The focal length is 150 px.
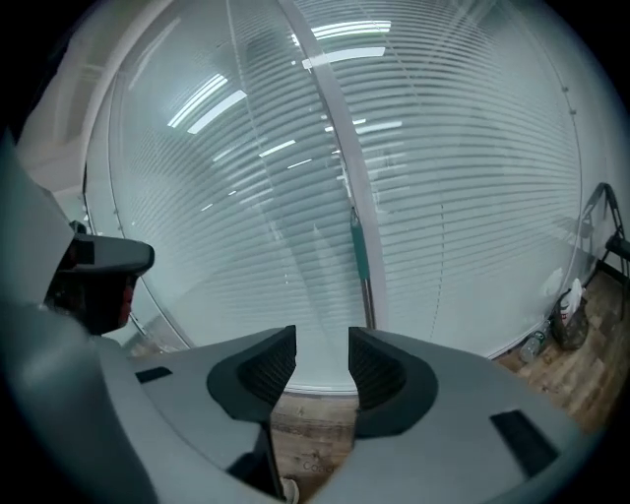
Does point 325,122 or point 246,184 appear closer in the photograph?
point 325,122

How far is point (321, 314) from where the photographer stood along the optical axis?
0.376 m

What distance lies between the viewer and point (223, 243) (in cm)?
33.8

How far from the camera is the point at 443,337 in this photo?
35.3cm

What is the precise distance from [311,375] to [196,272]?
0.575m

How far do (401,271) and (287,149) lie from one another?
0.337 metres

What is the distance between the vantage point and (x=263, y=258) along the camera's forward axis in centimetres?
33.7

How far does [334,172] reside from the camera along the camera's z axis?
24.8 centimetres

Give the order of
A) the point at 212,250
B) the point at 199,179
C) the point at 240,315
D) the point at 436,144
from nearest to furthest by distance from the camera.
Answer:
1. the point at 436,144
2. the point at 199,179
3. the point at 212,250
4. the point at 240,315

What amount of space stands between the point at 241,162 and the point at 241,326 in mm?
484

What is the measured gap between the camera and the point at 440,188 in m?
0.223

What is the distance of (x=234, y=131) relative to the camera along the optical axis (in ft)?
0.773

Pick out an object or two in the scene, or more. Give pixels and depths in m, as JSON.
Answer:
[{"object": "broom", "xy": [358, 255], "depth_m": 0.283}]

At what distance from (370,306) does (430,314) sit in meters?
0.180

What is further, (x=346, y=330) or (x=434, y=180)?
(x=346, y=330)

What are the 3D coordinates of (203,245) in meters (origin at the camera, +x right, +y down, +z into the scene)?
(-0.312, -0.027, 0.350)

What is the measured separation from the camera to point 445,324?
0.334m

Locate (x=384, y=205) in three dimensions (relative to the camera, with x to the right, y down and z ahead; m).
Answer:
(0.124, -0.093, 0.255)
